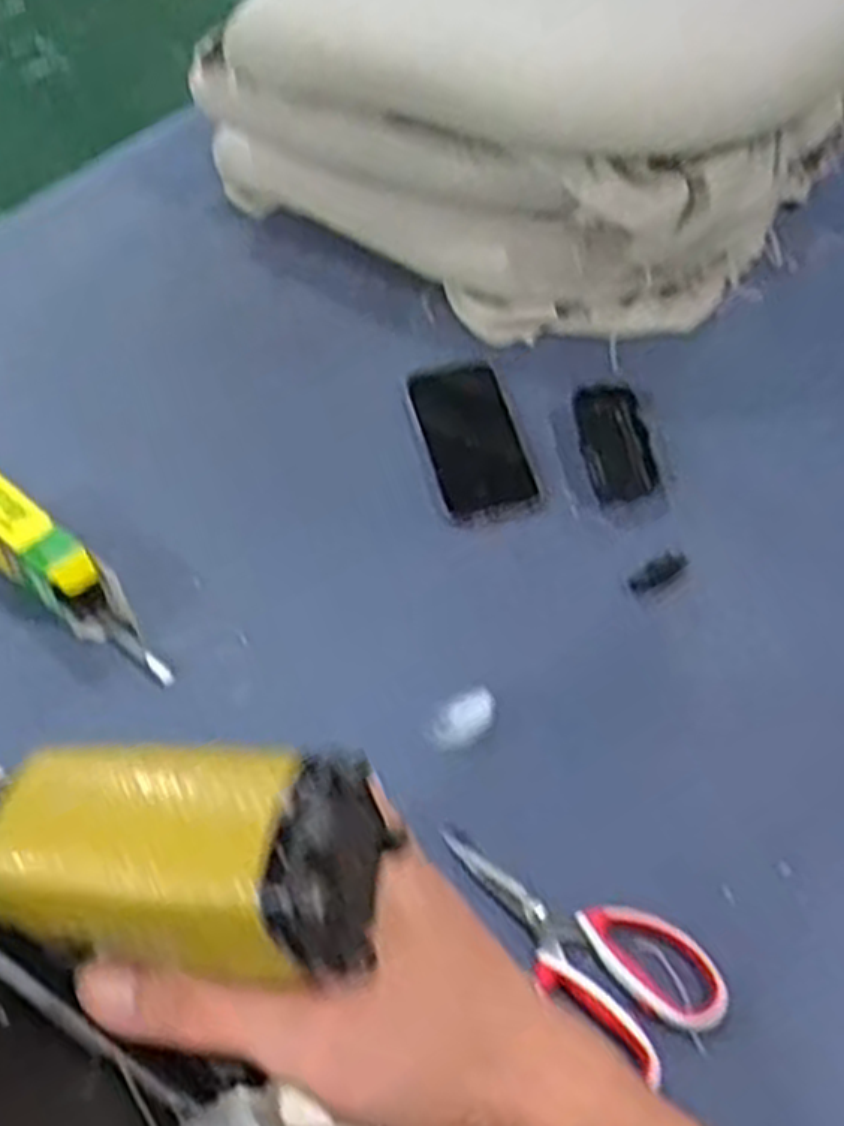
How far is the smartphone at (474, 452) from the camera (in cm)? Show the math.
Edge pixels: (448, 367), (497, 514)
Actual span across the line of sight ≈ 12.7 cm
Span in the image = sqrt((497 - 448)^2 + (514 - 367)^2) = 155 px
Focal length ≈ 1170 px
Depth = focal length * actual span / span in the image = 1170 * 12.7 / 155 = 95.9 cm
